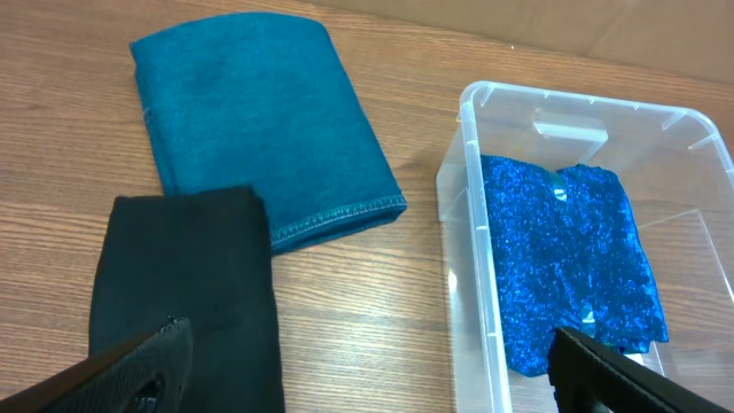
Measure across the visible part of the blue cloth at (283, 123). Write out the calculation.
Physical size ≈ 22.7 cm
Opposite edges: (155, 159), (358, 103)
Apparent size = √((358 - 155)² + (159 - 103)²) = 211 px
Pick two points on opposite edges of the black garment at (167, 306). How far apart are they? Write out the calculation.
Physical size ≈ 14.2 cm
Opposite edges: (91, 313), (274, 298)
Apparent size = √((274 - 91)² + (313 - 298)²) = 184 px
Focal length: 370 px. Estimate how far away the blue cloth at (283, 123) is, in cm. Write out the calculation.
Depth = focal length · physical size / apparent size = 370 · 22.7 / 211 = 39.8 cm
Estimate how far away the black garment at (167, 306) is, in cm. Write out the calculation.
Depth = focal length · physical size / apparent size = 370 · 14.2 / 184 = 28.6 cm
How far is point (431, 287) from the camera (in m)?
0.404
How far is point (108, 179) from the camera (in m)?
0.398
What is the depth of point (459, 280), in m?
0.392
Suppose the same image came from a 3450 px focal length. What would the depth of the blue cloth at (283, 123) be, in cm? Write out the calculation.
Depth = focal length · physical size / apparent size = 3450 · 22.7 / 211 = 371.2 cm
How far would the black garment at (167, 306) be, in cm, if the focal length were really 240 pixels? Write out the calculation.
Depth = focal length · physical size / apparent size = 240 · 14.2 / 184 = 18.5 cm
